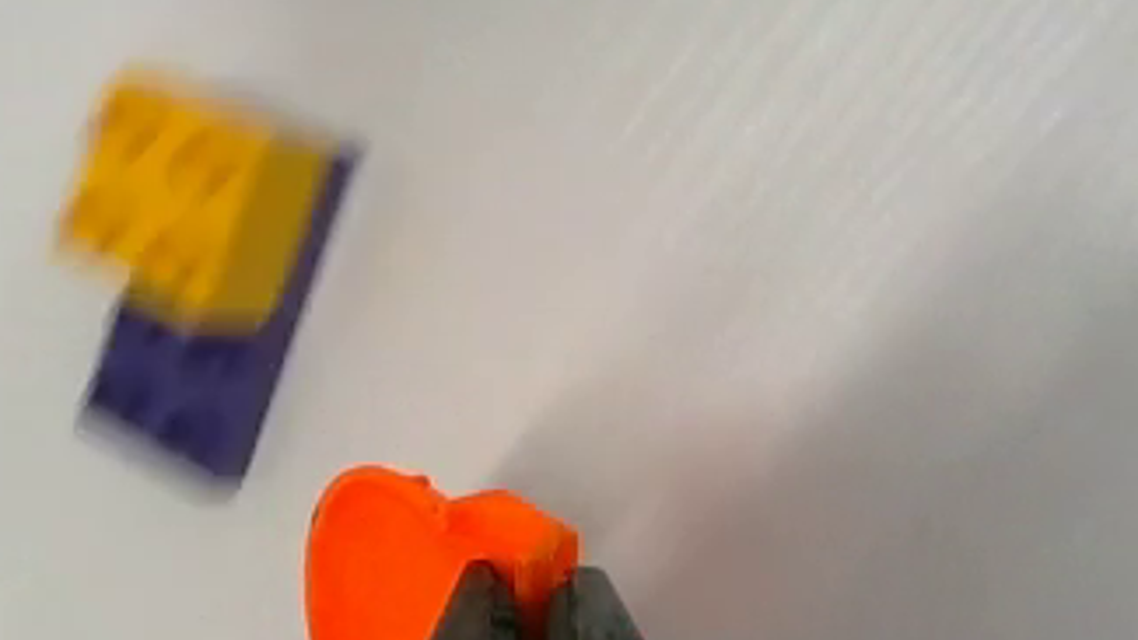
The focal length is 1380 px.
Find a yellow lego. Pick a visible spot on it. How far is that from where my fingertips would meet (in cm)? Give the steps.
Where the fingertips would meet: at (534, 603), depth ≈ 14.9 cm
Yellow lego: at (197, 194), depth ≈ 20.6 cm
Forward = object depth − fingertip depth = 20.6 − 14.9 = 5.7 cm
Right of the fingertips ≈ -5.1 cm
Down from the fingertips ≈ -5.2 cm
Total distance = √(forward² + right² + down²) = √(5.7² + (-5.1)² + (-5.2)²) = 9.2 cm
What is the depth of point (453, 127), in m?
0.220
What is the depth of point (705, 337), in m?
0.205
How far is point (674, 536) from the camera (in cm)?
20.8
